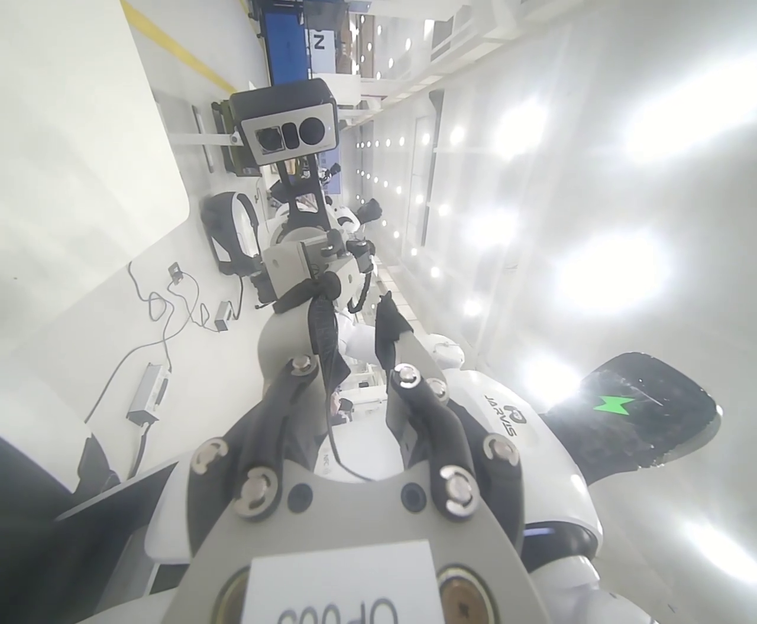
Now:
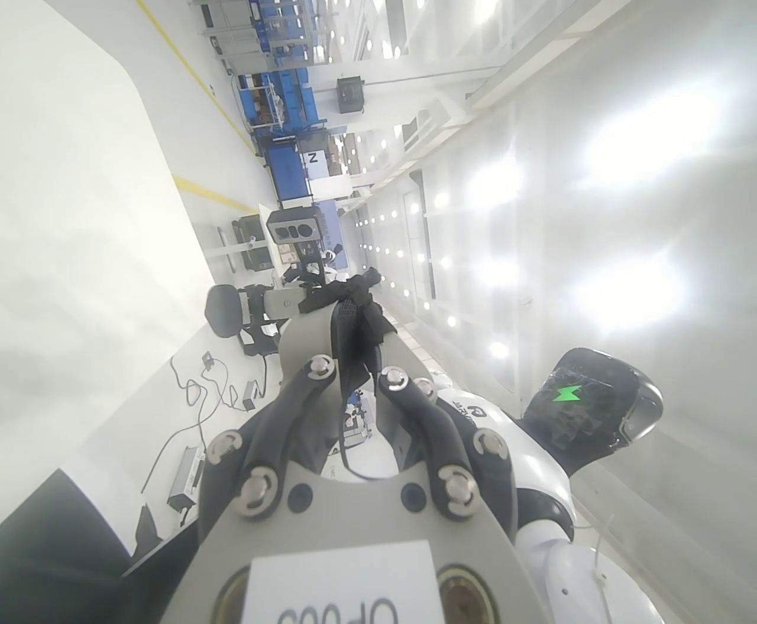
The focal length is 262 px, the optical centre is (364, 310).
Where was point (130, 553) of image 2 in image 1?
[70, 490]
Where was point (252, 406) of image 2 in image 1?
[224, 328]
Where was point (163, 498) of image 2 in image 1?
[121, 413]
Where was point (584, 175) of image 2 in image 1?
[620, 140]
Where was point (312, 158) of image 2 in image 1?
[318, 43]
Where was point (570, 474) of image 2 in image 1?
[589, 484]
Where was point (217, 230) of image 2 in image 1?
[192, 109]
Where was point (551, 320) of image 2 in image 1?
[532, 290]
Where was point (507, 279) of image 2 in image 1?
[503, 241]
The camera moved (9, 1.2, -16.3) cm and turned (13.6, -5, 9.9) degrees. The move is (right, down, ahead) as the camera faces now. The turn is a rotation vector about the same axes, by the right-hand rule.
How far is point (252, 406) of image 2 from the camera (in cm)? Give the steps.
In image 1: (224, 328)
Lens distortion: small
Without the rotation = (224, 328) rotated by (-13.6, 5, -9.9) degrees = (256, 413)
Shift in y = 413 - 406 = 7 px, too small to triangulate
Depth by eye ≈ 251.1 cm
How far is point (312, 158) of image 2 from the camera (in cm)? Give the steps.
In image 1: (318, 43)
Lens distortion: small
Without the rotation = (318, 43) rotated by (-13.6, 5, -9.9) degrees = (315, 157)
Shift in x = 315 - 312 = 3 px, too small to triangulate
Depth by eye ≈ 620.2 cm
